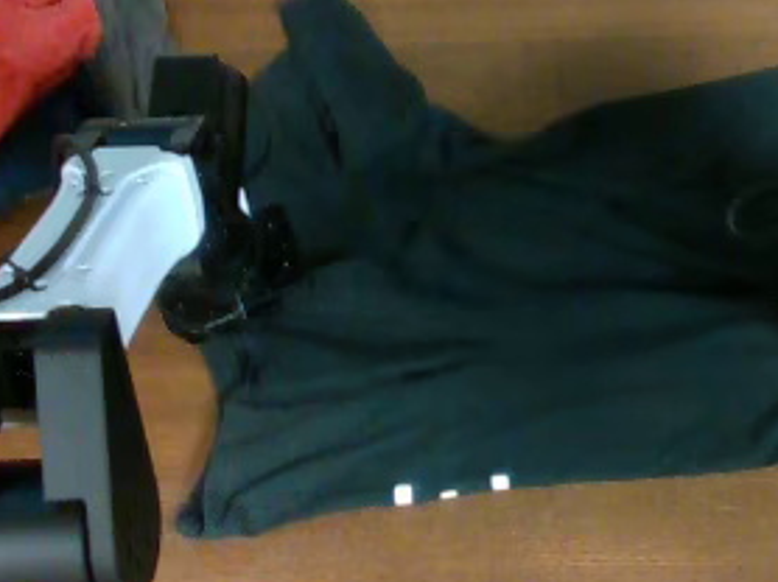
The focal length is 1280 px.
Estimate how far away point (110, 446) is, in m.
0.506
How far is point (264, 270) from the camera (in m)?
0.858
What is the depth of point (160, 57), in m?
0.785
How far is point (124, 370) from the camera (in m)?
0.526
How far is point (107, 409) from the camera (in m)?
0.505
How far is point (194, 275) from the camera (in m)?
0.802
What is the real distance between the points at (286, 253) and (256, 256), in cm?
3.9
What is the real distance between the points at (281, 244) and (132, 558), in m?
0.375
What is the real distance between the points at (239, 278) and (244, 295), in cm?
2.6
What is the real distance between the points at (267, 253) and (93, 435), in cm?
37.6
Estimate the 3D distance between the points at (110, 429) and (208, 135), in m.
0.254
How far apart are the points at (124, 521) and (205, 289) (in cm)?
32.6
